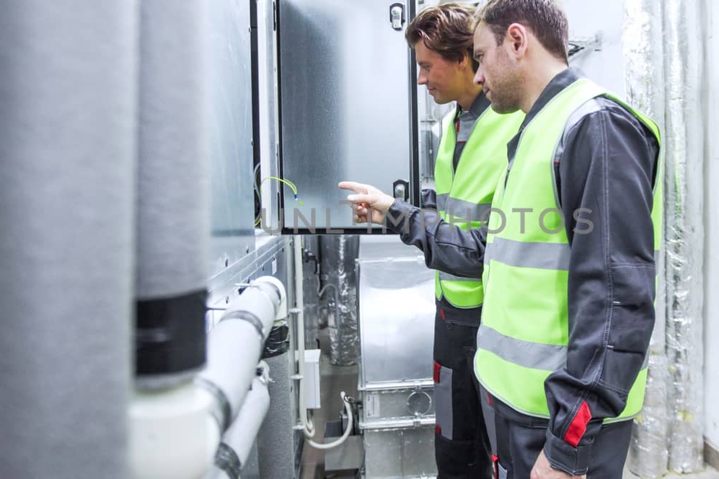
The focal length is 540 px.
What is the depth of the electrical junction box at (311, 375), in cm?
188.4
